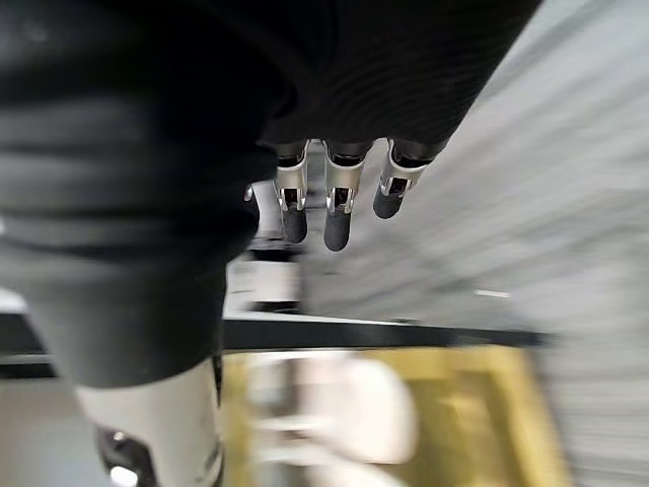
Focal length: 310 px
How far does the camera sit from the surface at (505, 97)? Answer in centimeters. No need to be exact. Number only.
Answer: 66
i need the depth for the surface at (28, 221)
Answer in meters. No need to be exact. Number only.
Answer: 0.04
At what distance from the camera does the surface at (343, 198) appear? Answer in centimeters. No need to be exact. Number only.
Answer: 16
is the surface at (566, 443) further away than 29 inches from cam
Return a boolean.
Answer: false
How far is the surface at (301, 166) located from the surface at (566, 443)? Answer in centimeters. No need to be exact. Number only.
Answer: 67
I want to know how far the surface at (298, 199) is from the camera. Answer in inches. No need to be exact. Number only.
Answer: 6
